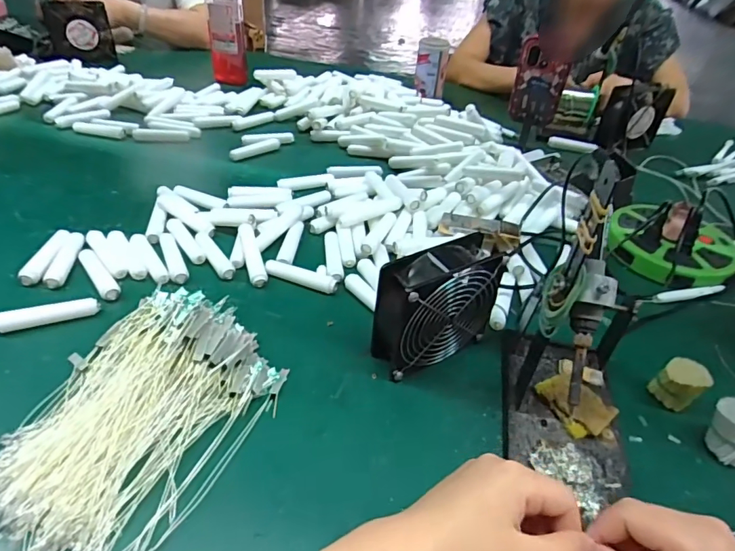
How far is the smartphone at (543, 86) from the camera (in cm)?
80.9
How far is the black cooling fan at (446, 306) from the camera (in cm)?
45.0
